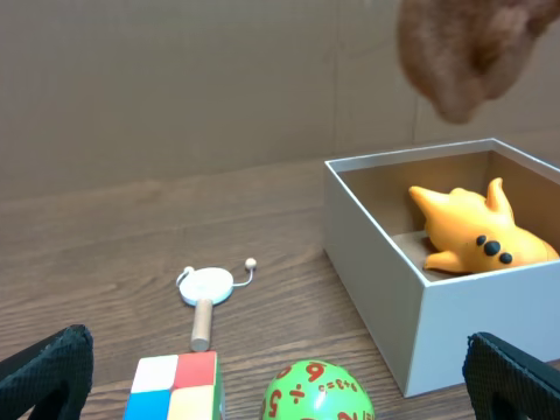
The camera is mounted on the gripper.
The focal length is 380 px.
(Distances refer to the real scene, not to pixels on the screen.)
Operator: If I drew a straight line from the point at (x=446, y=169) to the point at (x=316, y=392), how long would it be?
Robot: Taking depth into account, the point at (x=446, y=169) and the point at (x=316, y=392) are 0.283 m apart.
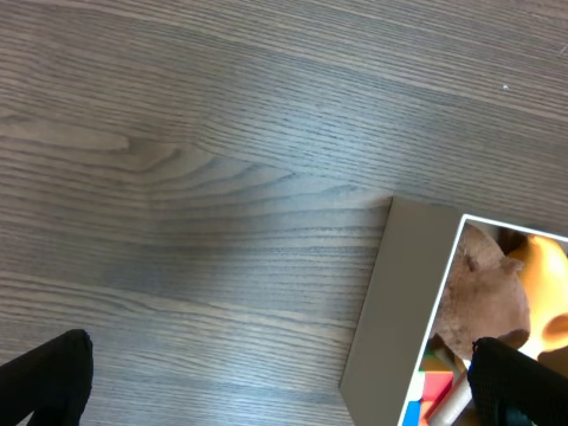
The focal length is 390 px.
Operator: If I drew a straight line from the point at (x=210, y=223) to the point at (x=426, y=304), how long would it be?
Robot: Taking depth into account, the point at (x=210, y=223) and the point at (x=426, y=304) are 0.174 m apart.
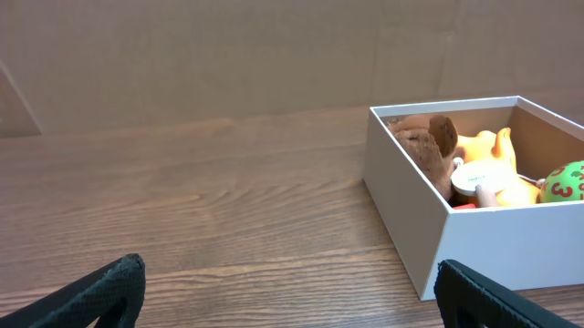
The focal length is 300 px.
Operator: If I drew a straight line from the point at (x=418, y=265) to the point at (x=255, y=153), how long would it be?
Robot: Taking depth into account, the point at (x=418, y=265) and the point at (x=255, y=153) are 0.297 m apart.
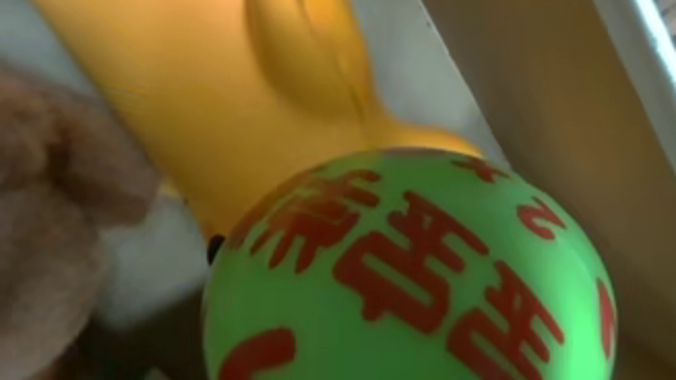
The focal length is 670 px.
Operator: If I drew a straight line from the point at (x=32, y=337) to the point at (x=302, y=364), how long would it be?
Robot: Taking depth into account, the point at (x=32, y=337) and the point at (x=302, y=364) are 0.088 m apart.
